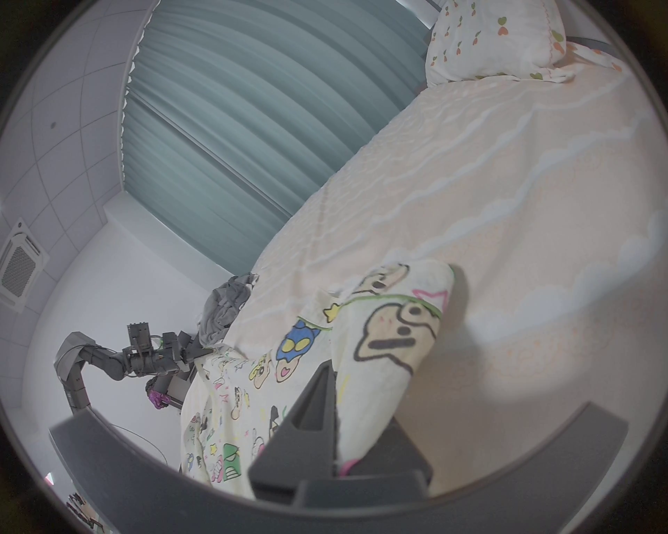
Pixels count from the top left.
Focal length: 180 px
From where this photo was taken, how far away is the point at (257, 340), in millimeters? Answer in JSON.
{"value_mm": 288}
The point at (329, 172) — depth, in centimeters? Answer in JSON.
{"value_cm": 121.4}
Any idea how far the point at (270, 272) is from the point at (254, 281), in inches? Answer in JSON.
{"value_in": 9.1}
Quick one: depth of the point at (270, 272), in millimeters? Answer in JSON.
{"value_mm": 589}
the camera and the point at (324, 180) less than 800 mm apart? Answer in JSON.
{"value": false}
